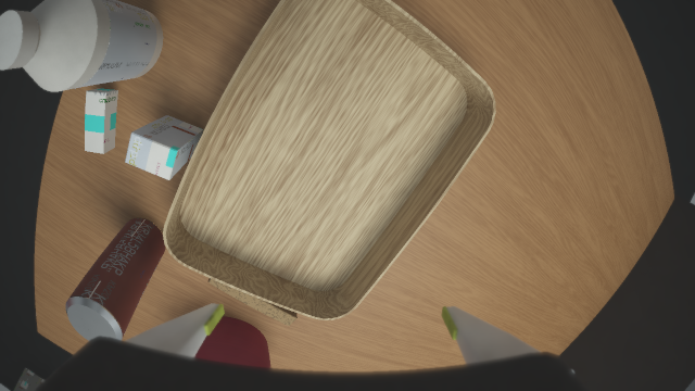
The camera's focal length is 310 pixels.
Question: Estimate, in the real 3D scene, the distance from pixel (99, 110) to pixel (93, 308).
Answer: 17 centimeters

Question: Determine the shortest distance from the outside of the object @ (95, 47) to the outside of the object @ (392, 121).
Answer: 8 centimeters

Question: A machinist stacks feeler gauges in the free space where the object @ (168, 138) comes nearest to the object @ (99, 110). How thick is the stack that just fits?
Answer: 5 centimeters

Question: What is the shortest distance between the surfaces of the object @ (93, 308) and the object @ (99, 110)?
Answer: 8 centimeters

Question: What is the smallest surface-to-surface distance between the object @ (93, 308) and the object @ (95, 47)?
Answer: 14 centimeters

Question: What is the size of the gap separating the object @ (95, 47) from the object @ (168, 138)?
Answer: 5 centimeters

